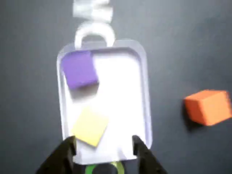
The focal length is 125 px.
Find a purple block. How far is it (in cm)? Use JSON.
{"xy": [79, 69], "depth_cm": 9.5}
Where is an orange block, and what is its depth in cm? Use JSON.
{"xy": [208, 107], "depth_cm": 10.1}
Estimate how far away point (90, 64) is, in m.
0.096
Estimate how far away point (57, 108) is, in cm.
11.3
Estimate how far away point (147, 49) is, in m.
0.117
